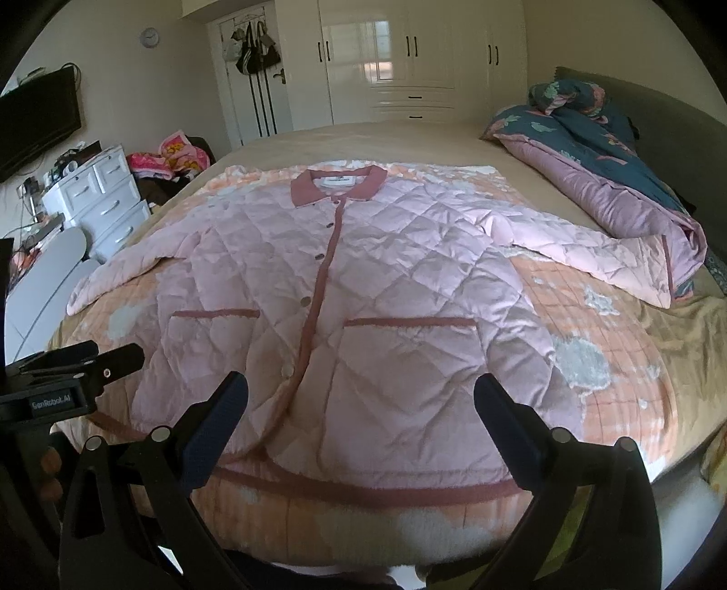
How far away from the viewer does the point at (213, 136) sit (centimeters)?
245.1 centimeters

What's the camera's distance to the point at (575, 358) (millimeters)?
248 millimeters

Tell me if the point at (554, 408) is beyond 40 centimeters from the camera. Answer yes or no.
No

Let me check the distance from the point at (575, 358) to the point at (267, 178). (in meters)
0.854 meters

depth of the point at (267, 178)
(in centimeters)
75.4 centimeters

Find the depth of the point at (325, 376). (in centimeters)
25.0 centimeters

